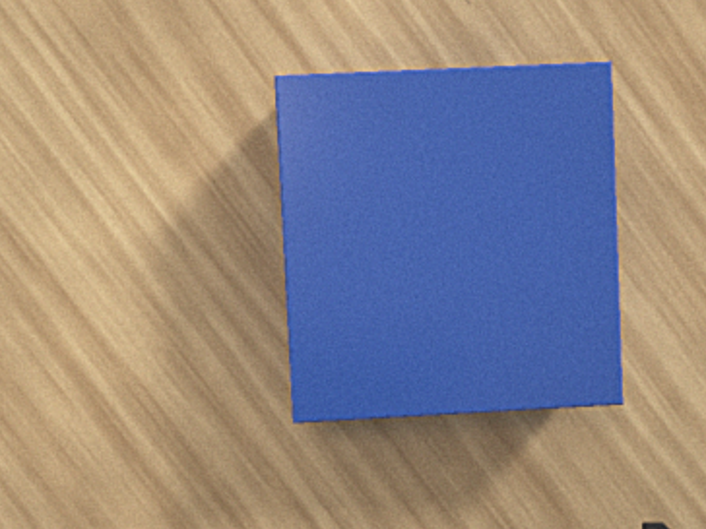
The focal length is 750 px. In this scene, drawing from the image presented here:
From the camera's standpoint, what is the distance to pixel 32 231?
246 millimetres

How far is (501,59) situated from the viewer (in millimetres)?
252

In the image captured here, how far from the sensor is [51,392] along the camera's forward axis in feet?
0.810

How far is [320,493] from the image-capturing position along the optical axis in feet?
0.826

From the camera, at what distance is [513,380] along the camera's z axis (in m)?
0.216

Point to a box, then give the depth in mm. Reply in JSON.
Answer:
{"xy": [450, 241], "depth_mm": 214}

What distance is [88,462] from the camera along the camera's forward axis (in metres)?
0.248

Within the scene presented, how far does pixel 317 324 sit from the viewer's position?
0.699 ft
